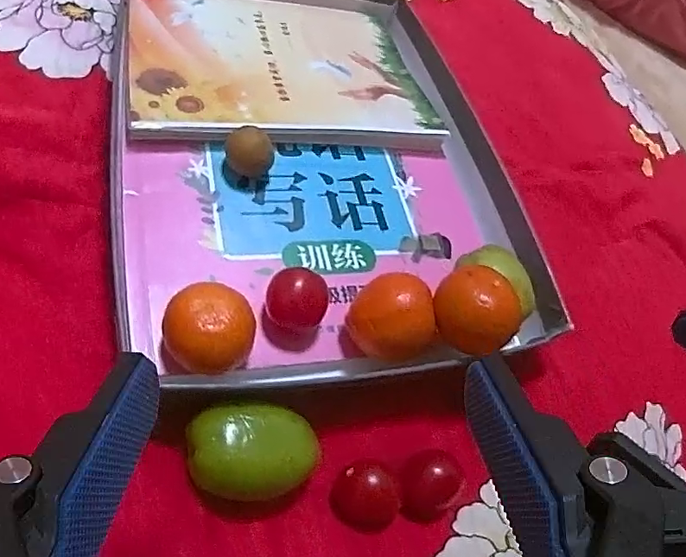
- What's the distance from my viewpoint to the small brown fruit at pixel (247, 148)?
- 26.4 centimetres.
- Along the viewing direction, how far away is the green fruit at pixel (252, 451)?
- 19.0 centimetres.
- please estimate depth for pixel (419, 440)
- 24.9 centimetres.
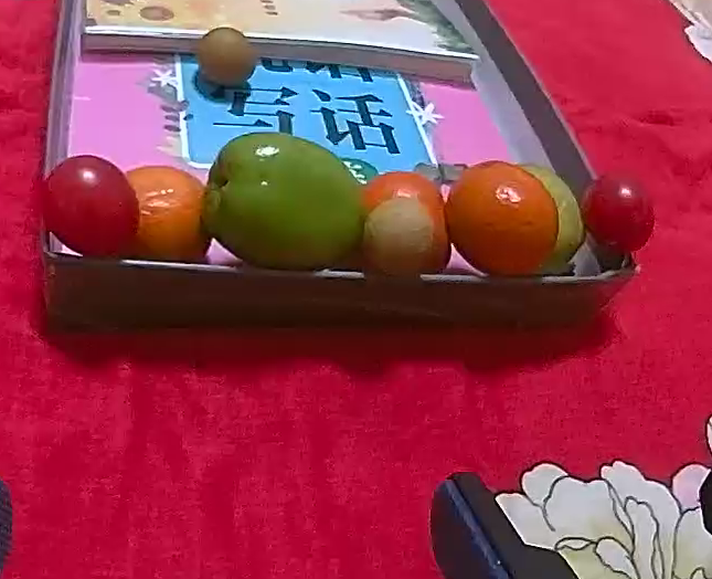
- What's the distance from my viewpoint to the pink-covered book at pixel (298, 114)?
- 29.4 centimetres.
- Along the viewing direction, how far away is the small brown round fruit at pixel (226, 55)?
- 27.8 centimetres.
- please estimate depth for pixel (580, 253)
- 27.5 centimetres.
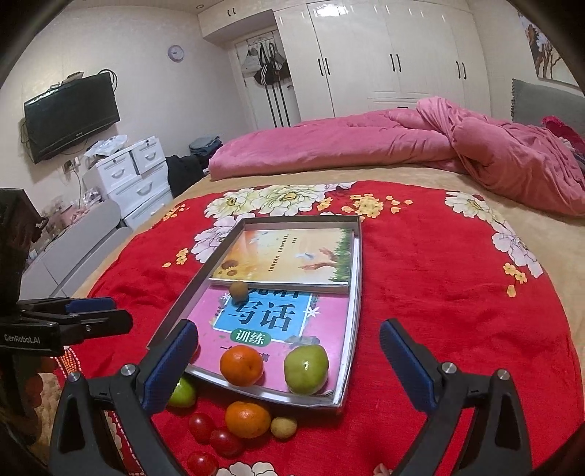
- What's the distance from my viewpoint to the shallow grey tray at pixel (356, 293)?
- 24.1 centimetres.
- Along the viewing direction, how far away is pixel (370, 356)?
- 19.7 centimetres.
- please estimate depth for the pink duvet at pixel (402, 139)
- 57.8 centimetres.
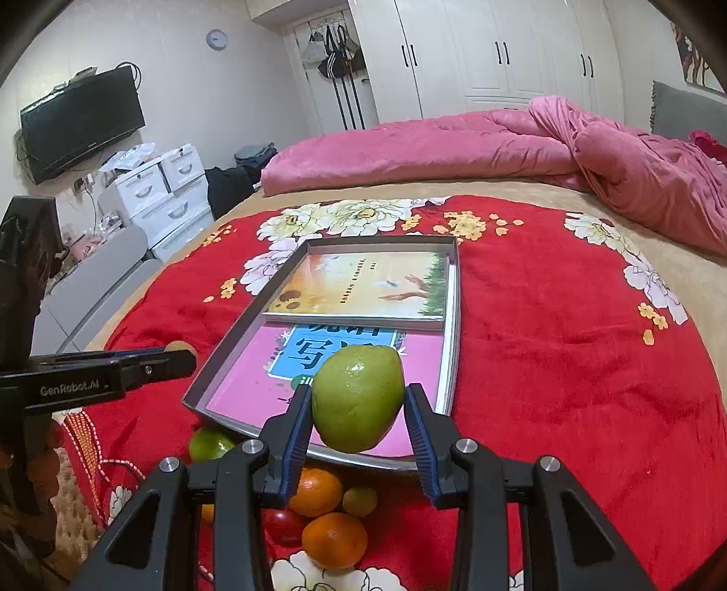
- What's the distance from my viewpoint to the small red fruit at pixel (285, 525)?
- 13.9 centimetres.
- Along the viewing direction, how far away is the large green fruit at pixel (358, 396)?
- 10.1 centimetres.
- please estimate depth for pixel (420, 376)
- 23.4 centimetres.
